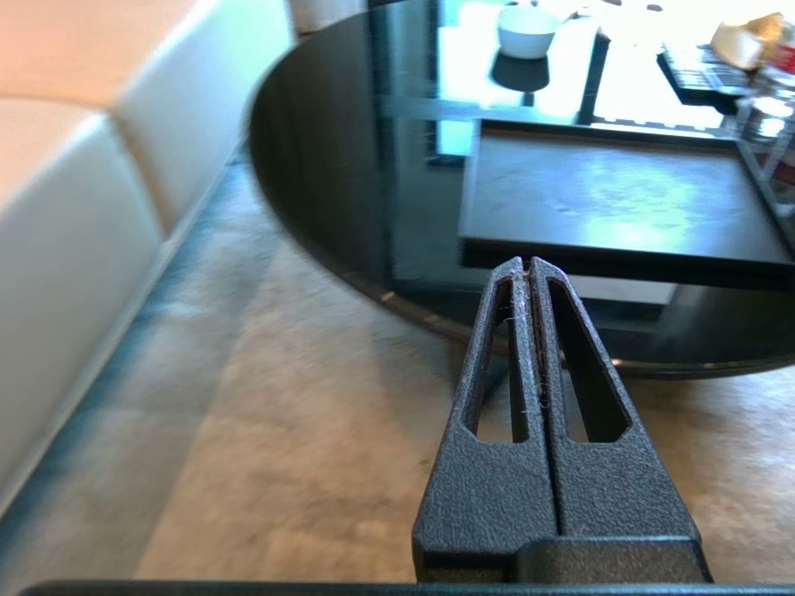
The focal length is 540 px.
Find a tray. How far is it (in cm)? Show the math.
Location: (635, 205)
Edge pixels: (464, 191), (778, 216)
Apparent size = sqrt((778 - 464)^2 + (216 - 191)^2) = 315 px
Actual size: about 35.7 cm
Depth = focal length * actual size / apparent size = 540 * 35.7 / 315 = 61.2 cm
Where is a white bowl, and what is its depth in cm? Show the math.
Location: (529, 40)
Edge pixels: (498, 32), (554, 32)
Apparent size = 554 - 498 = 56 px
Actual size: about 8.9 cm
Depth = focal length * actual size / apparent size = 540 * 8.9 / 56 = 85.8 cm
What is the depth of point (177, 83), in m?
0.943
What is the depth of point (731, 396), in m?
0.990
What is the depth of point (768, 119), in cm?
79.2
